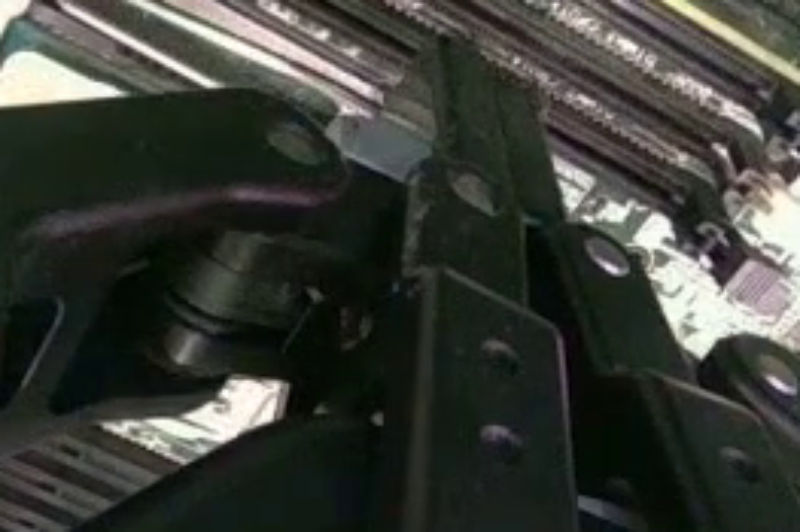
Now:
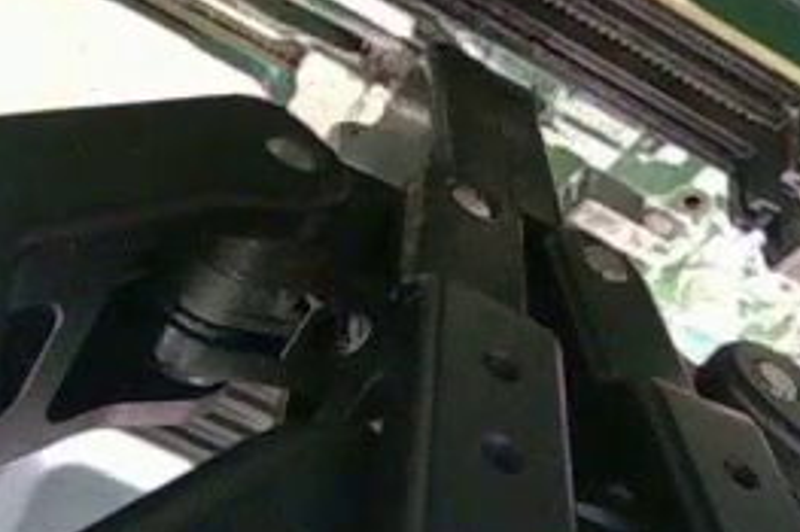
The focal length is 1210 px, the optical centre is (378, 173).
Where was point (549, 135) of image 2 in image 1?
hidden
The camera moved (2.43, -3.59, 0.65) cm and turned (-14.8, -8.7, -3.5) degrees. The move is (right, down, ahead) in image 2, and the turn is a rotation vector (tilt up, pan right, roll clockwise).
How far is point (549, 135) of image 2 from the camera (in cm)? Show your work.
In image 1: hidden, so can't triangulate
Depth ≈ 17.2 cm
